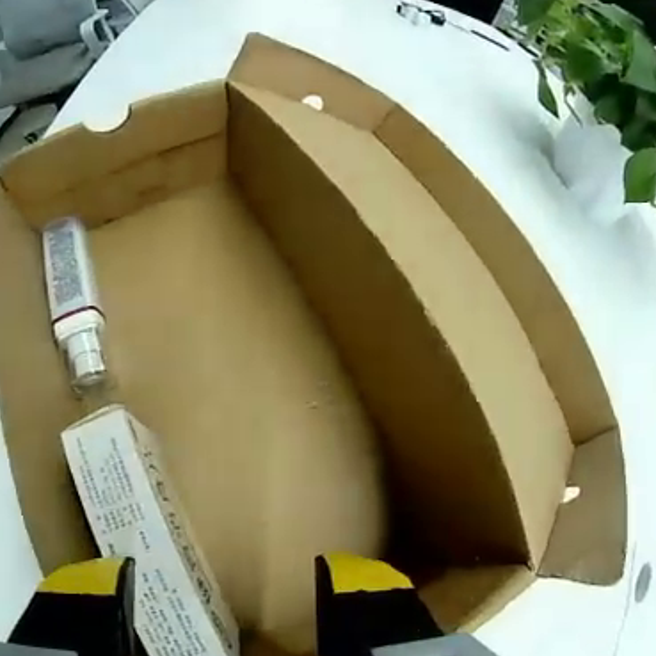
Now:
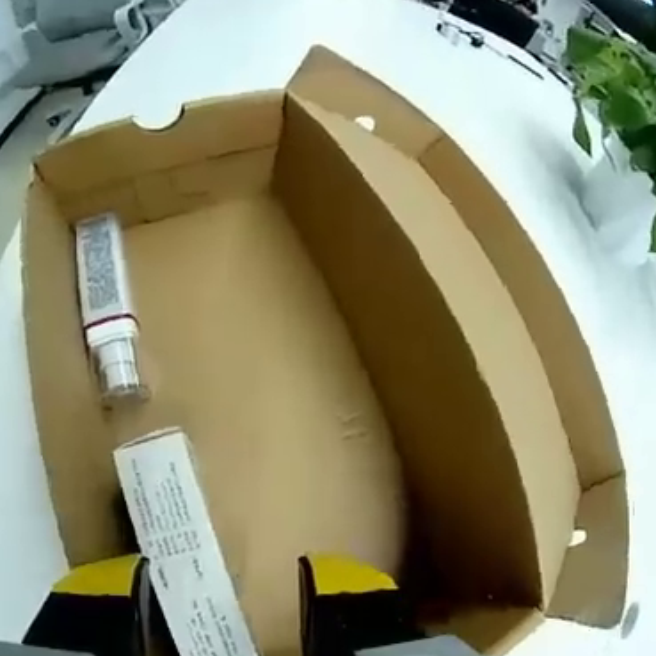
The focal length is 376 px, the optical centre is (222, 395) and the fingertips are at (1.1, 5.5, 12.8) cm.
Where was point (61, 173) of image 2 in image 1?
[22, 182]
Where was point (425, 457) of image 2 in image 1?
[399, 426]
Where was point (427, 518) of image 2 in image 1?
[406, 485]
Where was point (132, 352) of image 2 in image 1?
[97, 341]
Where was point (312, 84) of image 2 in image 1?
[252, 70]
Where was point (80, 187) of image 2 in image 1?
[42, 194]
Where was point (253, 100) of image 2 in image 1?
[196, 93]
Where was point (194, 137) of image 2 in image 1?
[143, 135]
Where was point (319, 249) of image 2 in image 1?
[275, 230]
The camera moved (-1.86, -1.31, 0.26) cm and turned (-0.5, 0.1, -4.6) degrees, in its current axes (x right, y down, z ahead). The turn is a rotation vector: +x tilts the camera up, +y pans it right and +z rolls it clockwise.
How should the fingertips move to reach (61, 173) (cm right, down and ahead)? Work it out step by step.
Match in image 1: (22, 182)
Lens distortion: too large to triangulate
Estimated depth ~ 17.1 cm
Right of the camera ~ -9.1 cm
Down from the camera ~ -12.6 cm
From the fingertips = (right, down, depth) - fingertips = (-9.1, -12.6, 17.1) - (1.1, 5.5, 12.8) = (-10.2, -18.1, 4.3) cm
Would the fingertips close on that exact spot? no
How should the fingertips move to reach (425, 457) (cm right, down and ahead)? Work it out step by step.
Match in image 1: (399, 426)
Lens distortion: too large to triangulate
Estimated depth ~ 16.4 cm
Right of the camera ~ 10.0 cm
Down from the camera ~ 3.1 cm
From the fingertips = (right, down, depth) - fingertips = (10.0, 3.1, 16.4) - (1.1, 5.5, 12.8) = (8.9, -2.4, 3.6) cm
Would the fingertips close on that exact spot? no
